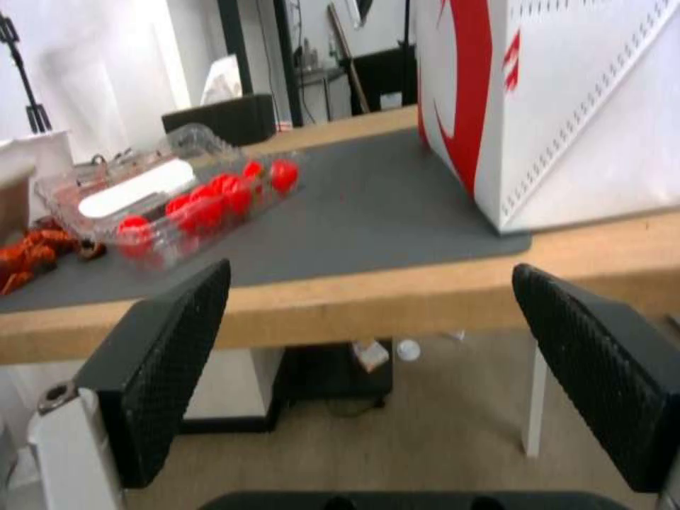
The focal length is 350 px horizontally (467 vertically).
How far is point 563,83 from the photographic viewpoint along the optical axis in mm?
193

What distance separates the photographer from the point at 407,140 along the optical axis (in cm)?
50.8

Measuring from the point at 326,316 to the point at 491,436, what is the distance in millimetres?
1020

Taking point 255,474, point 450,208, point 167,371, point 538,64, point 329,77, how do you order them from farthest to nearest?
point 329,77, point 255,474, point 450,208, point 538,64, point 167,371

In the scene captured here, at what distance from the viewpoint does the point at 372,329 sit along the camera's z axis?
0.207 metres

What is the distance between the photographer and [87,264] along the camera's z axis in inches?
13.07

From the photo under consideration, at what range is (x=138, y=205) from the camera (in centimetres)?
34.3

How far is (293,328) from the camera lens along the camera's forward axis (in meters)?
0.217

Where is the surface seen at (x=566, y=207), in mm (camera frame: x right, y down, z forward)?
(141, -22, 213)

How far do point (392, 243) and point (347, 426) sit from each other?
0.985 meters

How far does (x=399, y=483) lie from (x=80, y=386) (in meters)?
1.036

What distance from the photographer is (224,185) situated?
13.30 inches

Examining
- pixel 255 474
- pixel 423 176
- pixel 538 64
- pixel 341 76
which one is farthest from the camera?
pixel 341 76

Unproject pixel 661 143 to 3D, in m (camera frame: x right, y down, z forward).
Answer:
(0.190, -0.050, 0.201)

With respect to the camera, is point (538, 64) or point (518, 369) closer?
point (538, 64)

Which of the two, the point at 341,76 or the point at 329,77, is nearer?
the point at 329,77

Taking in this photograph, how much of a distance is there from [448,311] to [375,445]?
96.9 centimetres

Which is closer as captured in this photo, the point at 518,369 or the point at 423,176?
the point at 423,176

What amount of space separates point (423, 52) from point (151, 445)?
342 millimetres

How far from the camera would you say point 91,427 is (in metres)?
0.062

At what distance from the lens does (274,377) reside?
1285 mm

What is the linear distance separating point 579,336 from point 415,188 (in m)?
0.251

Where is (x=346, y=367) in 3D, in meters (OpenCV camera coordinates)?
(0.020, 0.314, 1.279)
